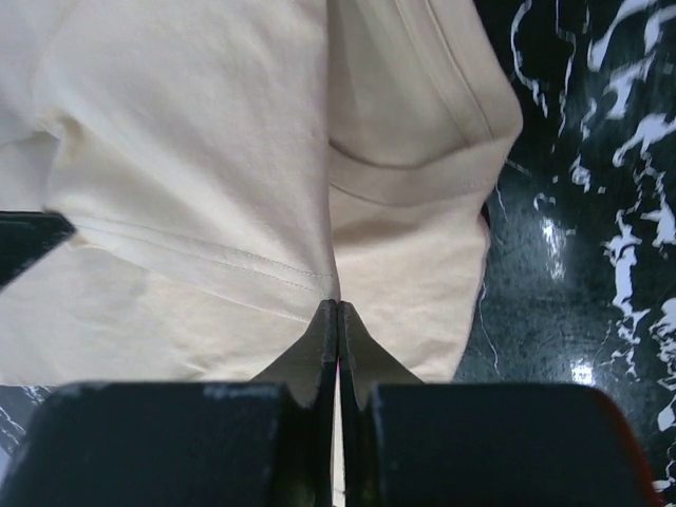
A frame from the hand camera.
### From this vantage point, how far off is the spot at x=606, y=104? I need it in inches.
About 5.9 inches

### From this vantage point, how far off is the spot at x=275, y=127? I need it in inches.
About 7.4 inches

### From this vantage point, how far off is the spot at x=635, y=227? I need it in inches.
About 6.6 inches

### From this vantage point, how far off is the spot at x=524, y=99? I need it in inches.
About 6.3 inches

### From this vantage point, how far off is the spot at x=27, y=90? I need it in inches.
About 9.2 inches

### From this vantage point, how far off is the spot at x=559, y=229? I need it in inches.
About 7.0 inches

